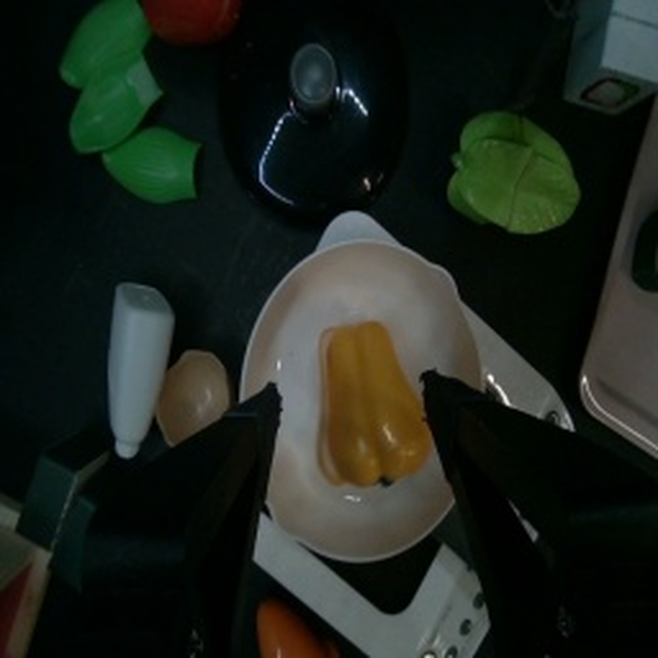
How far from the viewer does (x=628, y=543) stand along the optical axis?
0.224 feet

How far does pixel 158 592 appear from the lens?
0.230 feet

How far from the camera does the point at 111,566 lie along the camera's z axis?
2.77 inches

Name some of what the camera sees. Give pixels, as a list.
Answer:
- yellow pepper (373,404)
- white bowl (299,348)
- black lid (322,116)
